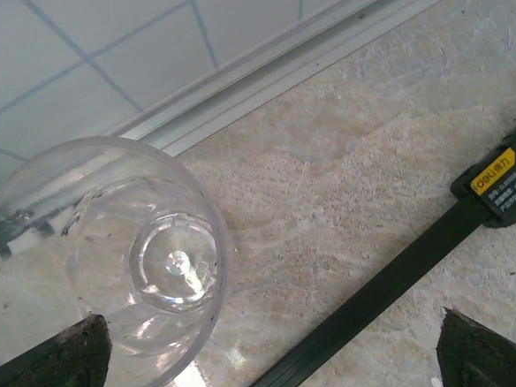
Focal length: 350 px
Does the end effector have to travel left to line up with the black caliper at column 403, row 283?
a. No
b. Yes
a

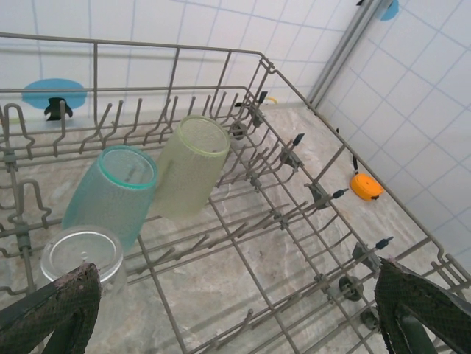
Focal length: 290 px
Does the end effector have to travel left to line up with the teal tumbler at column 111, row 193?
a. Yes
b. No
a

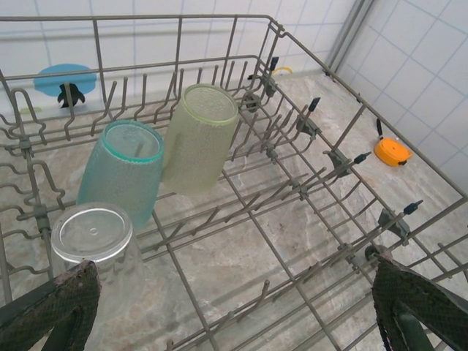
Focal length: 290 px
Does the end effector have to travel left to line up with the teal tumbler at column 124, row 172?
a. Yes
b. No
a

